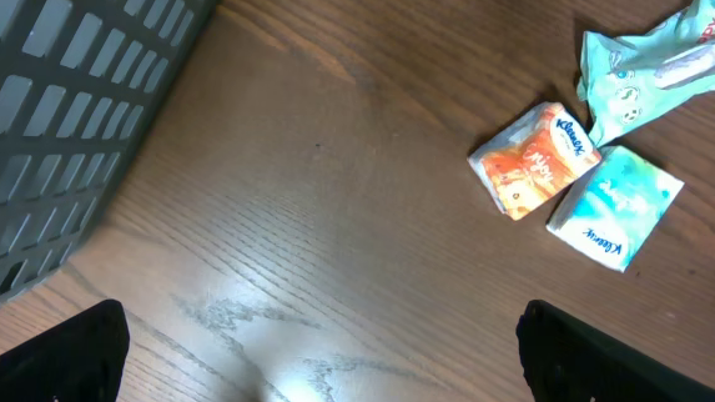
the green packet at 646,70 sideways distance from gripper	right by 0.215 m
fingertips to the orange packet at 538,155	0.237 m
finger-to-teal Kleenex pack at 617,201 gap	0.270 m
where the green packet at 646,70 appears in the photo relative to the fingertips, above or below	above
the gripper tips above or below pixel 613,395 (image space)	above
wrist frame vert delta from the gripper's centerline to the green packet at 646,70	up by 0.023 m
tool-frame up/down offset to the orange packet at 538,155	down by 0.031 m
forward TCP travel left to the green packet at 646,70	0.197 m
